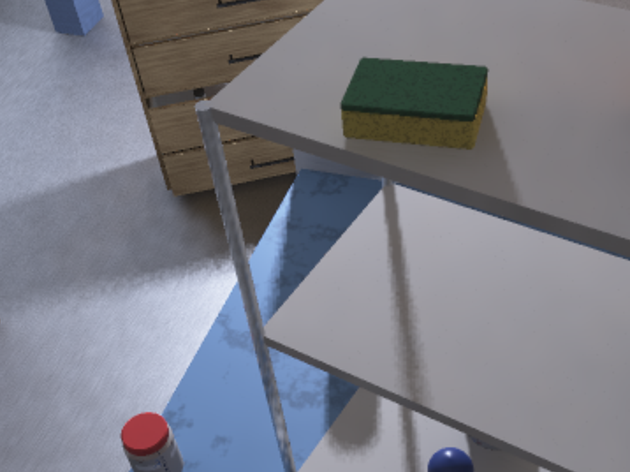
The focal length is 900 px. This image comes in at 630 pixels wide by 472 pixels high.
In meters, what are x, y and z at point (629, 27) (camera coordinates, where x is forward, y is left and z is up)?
(0.798, -0.279, 0.185)

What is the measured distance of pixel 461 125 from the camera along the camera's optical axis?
0.681 metres

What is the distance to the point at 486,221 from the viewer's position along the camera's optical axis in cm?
107.4

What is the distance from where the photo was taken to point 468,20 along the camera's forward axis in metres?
0.835

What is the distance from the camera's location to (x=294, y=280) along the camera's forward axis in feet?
4.855

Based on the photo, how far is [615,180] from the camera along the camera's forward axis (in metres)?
0.653

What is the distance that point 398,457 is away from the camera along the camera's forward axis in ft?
3.911

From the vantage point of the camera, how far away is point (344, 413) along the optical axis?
4.118 feet

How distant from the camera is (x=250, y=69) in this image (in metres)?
0.812

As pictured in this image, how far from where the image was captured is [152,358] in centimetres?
222.0
